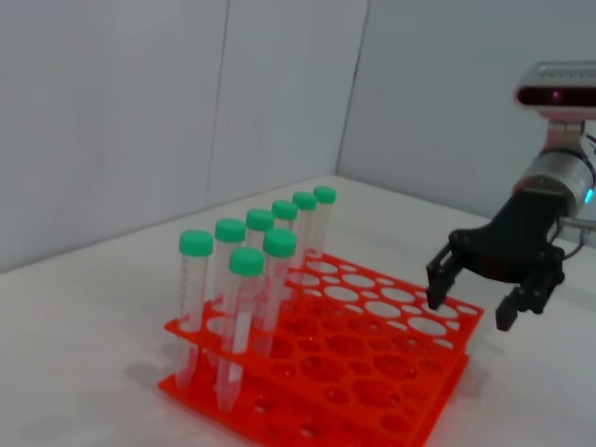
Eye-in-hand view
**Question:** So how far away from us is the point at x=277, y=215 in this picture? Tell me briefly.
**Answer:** Around 17.2 inches.

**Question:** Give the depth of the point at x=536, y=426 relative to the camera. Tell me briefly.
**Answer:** Depth: 16.8 inches.

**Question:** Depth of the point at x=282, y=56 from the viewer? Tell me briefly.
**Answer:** Approximately 30.3 inches.

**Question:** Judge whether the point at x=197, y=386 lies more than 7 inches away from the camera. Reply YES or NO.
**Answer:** YES

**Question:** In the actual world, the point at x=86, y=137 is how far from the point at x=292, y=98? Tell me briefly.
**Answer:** 14.6 inches or so.

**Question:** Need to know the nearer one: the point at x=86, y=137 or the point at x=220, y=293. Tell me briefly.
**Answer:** The point at x=220, y=293 is nearer the lens.

